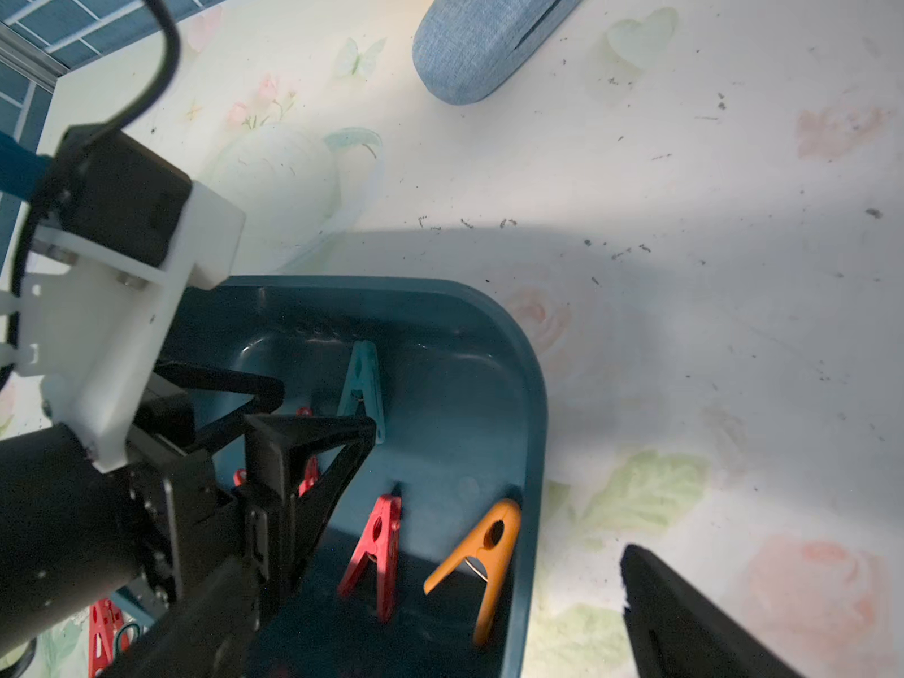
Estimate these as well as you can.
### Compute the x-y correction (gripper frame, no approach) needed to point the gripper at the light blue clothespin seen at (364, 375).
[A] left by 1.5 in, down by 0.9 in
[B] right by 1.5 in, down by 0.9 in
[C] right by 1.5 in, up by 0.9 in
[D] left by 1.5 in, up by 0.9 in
[A] left by 1.5 in, down by 0.9 in

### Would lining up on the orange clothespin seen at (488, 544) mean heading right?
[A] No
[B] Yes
[B] Yes

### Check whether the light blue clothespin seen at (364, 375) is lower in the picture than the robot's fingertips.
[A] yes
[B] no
[B] no

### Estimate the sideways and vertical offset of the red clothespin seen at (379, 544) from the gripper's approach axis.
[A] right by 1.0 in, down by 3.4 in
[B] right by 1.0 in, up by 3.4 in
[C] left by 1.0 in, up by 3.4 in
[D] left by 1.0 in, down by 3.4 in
[D] left by 1.0 in, down by 3.4 in

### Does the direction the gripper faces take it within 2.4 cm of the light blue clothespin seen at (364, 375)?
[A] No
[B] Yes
[A] No

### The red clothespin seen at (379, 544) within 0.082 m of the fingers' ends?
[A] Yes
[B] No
[B] No

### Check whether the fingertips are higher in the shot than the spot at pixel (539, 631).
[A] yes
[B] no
[A] yes

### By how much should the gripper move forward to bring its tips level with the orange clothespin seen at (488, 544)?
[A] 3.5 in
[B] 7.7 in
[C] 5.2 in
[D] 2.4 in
[D] 2.4 in

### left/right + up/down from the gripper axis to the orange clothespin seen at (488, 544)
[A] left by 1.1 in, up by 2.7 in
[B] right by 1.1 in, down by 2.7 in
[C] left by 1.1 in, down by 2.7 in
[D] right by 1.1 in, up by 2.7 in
[B] right by 1.1 in, down by 2.7 in

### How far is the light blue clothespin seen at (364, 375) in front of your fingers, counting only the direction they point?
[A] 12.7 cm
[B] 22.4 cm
[A] 12.7 cm

